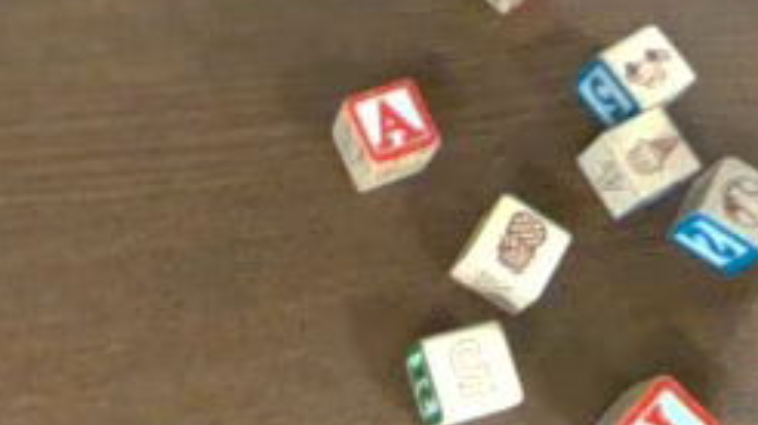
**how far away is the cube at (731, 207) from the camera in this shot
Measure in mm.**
394

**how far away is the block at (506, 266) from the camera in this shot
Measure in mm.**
374

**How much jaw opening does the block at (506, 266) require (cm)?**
3.2

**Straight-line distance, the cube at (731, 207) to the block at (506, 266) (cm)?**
9.8

